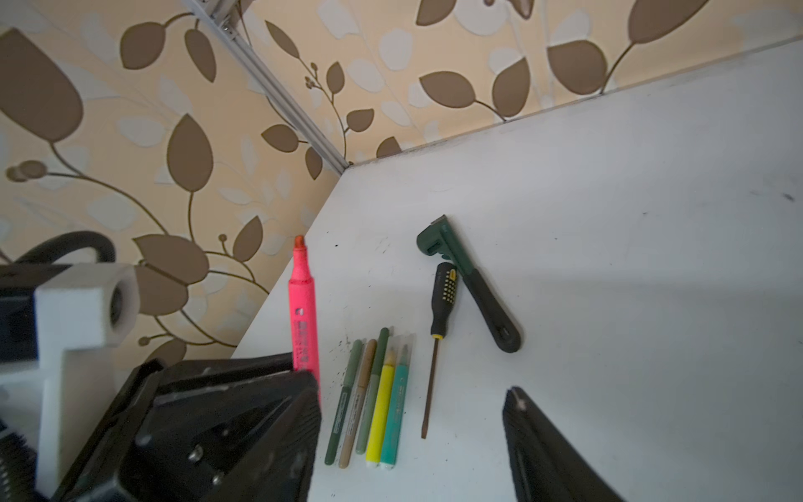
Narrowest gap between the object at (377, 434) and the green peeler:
114 millimeters
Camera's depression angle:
39 deg
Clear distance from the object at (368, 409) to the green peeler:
109 millimeters
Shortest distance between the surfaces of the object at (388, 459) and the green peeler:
96 millimeters
